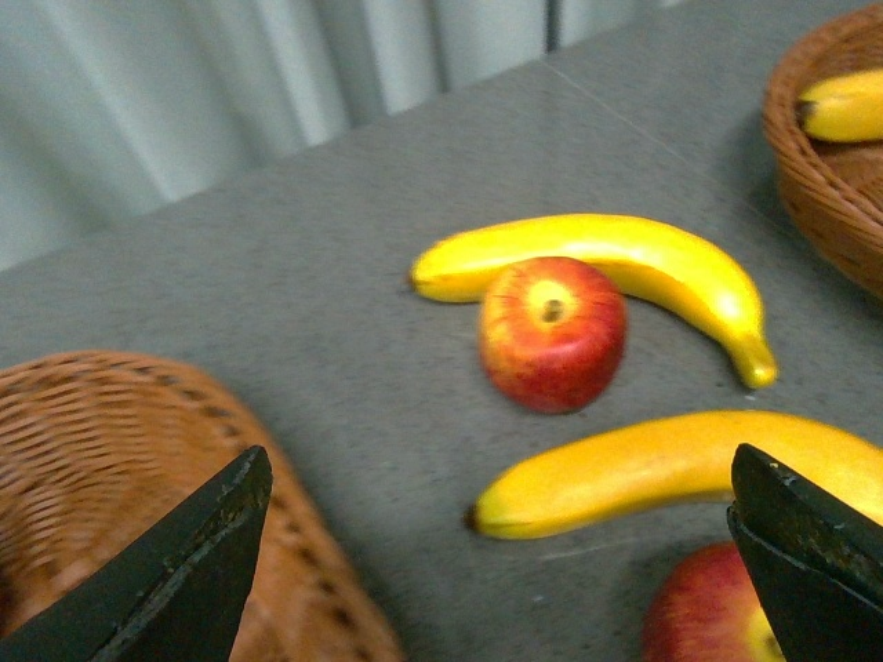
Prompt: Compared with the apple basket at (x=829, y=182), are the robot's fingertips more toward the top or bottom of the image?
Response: The robot's fingertips are nearer the bottom of the image than the apple basket at (x=829, y=182).

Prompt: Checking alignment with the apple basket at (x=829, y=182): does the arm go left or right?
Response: For the apple basket at (x=829, y=182), it's right.

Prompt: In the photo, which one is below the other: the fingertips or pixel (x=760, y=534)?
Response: In the photo, pixel (x=760, y=534) is below the fingertips.

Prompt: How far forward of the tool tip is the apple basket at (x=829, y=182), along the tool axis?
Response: 191 mm from the fingertips.

